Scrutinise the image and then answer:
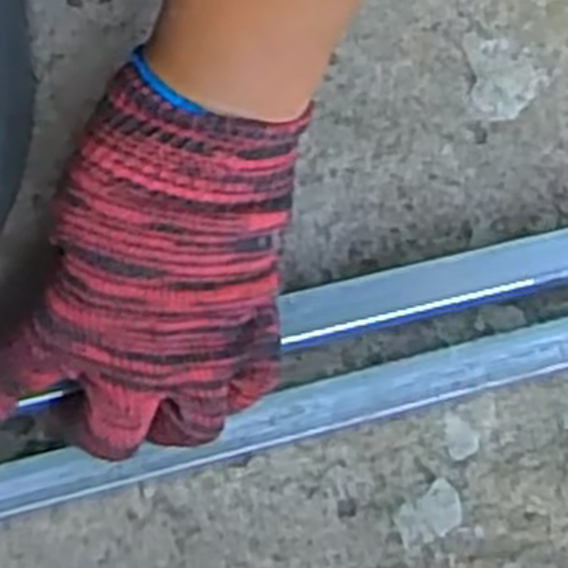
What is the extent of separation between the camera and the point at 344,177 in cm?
47.0

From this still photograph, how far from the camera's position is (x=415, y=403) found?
0.43m

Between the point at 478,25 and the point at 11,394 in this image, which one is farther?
the point at 478,25

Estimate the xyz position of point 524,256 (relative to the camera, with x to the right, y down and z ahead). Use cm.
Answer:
(9.6, -1.1, 43.0)

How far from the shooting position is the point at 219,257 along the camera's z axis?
0.40 metres

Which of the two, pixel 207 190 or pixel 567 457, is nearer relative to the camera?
pixel 207 190

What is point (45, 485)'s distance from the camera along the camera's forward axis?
425mm

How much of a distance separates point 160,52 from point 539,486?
223 mm

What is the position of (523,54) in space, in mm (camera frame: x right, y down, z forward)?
(106, -102, 476)

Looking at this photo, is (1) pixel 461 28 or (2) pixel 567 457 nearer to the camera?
(2) pixel 567 457

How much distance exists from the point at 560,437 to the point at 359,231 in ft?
0.39

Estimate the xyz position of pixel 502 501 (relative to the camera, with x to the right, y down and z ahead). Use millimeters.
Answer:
(87, 86, 432)

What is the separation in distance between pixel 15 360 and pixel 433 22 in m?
0.23

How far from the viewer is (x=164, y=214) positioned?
382 mm

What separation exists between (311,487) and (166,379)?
3.36 inches

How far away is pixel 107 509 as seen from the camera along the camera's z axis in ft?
1.45

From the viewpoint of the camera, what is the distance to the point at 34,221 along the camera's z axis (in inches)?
18.52

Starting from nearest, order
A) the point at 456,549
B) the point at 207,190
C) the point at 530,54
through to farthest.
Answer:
the point at 207,190
the point at 456,549
the point at 530,54

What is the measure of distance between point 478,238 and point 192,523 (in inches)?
6.52

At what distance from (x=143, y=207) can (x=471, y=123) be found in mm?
164

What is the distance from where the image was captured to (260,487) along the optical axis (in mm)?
440

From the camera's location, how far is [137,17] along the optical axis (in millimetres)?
493

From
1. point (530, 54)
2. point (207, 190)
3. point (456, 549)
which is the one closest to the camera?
point (207, 190)
